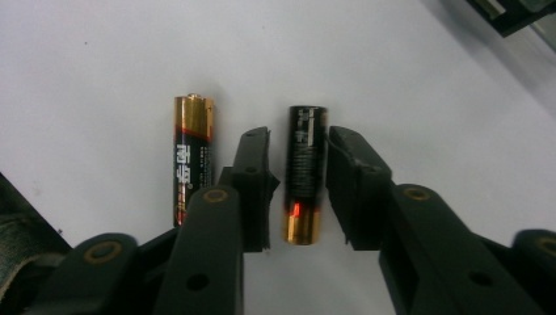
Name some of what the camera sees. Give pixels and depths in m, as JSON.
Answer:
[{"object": "black battery", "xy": [304, 175], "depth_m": 0.095}]

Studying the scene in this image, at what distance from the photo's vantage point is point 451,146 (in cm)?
10.6

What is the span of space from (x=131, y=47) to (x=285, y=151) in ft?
0.24

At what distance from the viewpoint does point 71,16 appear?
0.11m

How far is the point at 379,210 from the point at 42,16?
14.8cm

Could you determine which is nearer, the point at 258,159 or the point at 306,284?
the point at 258,159

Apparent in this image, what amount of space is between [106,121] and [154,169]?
2.8cm

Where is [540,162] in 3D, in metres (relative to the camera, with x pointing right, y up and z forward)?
(0.097, -0.001, 0.104)

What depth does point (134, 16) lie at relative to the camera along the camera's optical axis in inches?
4.41

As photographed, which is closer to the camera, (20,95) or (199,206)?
(199,206)

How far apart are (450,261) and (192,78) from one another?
102 millimetres

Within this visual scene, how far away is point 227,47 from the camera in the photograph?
11.0 centimetres

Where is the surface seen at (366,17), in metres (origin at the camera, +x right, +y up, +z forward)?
(0.033, 0.052, 0.105)

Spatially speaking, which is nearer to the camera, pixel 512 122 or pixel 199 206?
pixel 199 206

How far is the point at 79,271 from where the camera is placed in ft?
0.18

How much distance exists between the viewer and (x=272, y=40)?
0.11 meters

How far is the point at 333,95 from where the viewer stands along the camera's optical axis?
0.11m

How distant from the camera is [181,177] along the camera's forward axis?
10.3 centimetres
